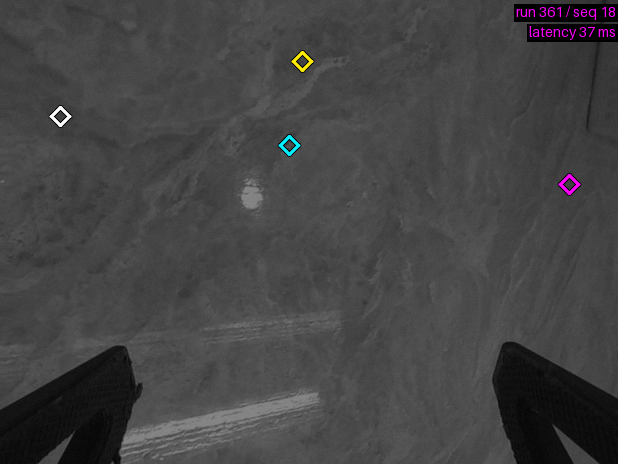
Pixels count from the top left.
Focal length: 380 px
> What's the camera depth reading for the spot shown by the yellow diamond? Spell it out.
twenty-six centimetres
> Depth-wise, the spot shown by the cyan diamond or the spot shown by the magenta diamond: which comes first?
the spot shown by the cyan diamond
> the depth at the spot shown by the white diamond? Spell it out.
twenty centimetres
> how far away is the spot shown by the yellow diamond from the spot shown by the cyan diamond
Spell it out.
six centimetres
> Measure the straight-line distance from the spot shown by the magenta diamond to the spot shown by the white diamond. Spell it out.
fifty-one centimetres
